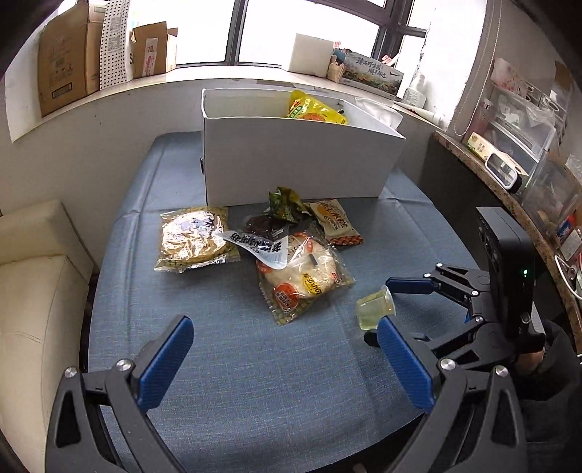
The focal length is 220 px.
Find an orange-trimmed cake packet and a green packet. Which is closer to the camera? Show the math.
Orange-trimmed cake packet: pixel (337, 222), depth ≈ 27.0 cm
Green packet: pixel (286, 206), depth ≈ 23.7 cm
Depths: 23.7 < 27.0
Answer: green packet
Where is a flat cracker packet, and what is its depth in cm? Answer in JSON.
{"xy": [193, 238], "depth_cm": 21.6}
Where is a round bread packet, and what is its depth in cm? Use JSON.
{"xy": [304, 280], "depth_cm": 20.8}
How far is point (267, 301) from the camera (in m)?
0.206
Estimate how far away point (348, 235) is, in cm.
27.4
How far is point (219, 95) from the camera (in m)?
0.317
